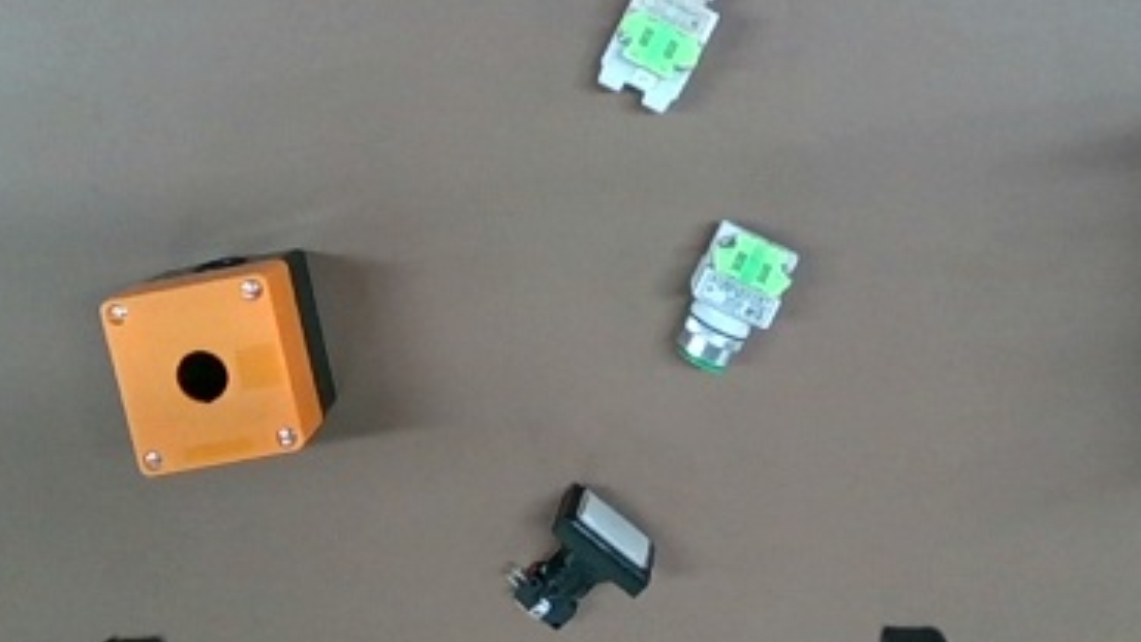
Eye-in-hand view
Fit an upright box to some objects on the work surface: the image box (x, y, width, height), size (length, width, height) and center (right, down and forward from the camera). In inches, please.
- orange box: [99, 251, 236, 227]; [3.3, 3.1, 2.5]; [-5.8, 0.5, 21.1] in

